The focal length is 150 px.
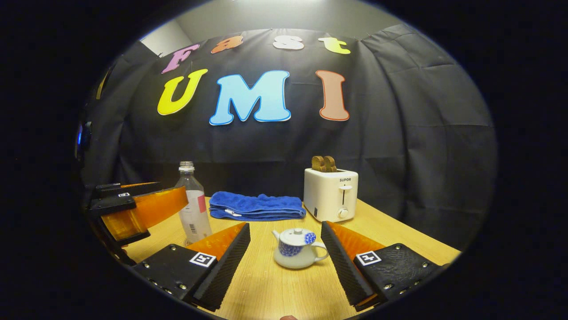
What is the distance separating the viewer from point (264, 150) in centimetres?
55.0

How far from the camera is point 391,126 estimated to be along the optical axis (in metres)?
0.497

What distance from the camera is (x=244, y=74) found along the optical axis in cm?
53.8

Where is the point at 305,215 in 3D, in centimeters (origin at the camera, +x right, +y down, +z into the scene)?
(7.1, 19.4, 43.7)

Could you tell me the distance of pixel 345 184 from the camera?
1.148 feet

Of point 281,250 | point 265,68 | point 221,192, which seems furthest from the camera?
point 265,68

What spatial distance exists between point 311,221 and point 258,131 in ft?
1.358

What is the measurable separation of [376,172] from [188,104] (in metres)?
0.971

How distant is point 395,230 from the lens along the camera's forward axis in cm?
24.7

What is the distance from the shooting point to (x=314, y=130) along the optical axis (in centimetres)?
57.3

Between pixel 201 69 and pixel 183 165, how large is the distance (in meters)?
0.721

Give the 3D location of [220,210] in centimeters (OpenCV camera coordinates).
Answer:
(-19.5, 16.5, 38.7)

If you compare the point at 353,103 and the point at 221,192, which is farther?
the point at 353,103

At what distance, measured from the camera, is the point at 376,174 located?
22.08 inches

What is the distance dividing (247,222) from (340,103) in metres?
0.664

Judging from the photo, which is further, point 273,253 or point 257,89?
point 257,89

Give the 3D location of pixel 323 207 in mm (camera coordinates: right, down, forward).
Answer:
(108, 137, 363)

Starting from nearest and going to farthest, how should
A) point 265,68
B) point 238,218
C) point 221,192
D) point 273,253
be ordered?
point 273,253 < point 238,218 < point 221,192 < point 265,68

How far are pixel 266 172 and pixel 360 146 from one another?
17.55 inches

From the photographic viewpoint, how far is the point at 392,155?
0.497 m

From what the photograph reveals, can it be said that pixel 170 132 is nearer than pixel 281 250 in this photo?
No

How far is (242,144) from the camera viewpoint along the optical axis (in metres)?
0.539

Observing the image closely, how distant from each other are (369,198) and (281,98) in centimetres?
65.2
